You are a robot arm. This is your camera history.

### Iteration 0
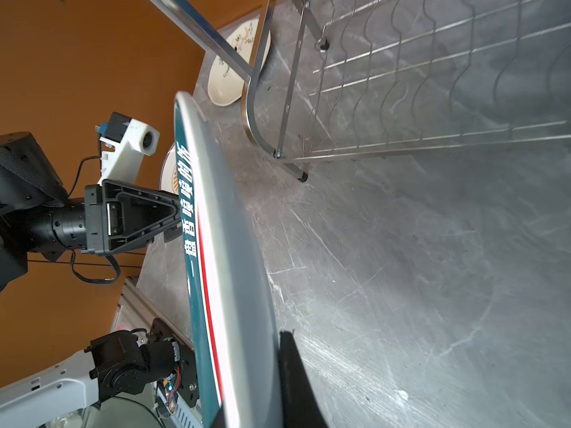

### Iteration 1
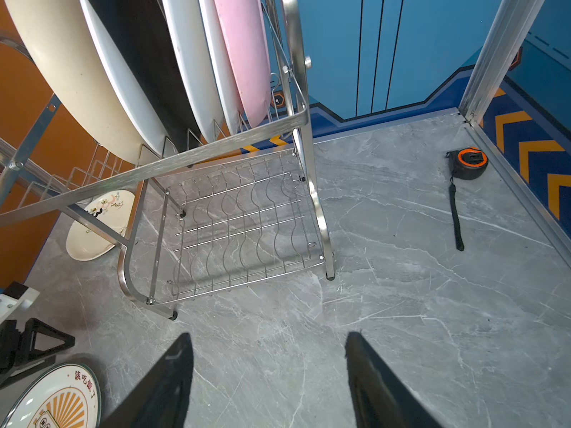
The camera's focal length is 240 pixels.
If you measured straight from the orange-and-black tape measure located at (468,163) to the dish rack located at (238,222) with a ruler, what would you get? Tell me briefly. 18.7 inches
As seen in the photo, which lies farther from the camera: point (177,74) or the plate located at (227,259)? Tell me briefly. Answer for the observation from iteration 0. It would be point (177,74).
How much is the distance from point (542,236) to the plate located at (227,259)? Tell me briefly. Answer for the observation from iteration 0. Approximately 11.8 inches.
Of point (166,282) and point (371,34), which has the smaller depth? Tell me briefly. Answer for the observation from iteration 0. Point (371,34), I think.
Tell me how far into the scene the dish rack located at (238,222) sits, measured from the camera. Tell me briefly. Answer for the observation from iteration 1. Roughly 21.4 inches.
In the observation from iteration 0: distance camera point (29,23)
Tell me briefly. The camera is 17.7 inches from point (29,23).
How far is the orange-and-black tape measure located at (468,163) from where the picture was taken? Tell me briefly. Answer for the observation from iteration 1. 19.1 inches.
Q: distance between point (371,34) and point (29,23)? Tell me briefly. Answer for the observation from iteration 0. My estimate is 26.6 inches.
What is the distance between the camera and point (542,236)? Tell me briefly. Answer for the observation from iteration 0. Point (542,236) sits about 9.3 inches away.
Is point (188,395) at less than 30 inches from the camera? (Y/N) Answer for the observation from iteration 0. Y
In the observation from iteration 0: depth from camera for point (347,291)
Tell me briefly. Its depth is about 12.7 inches.
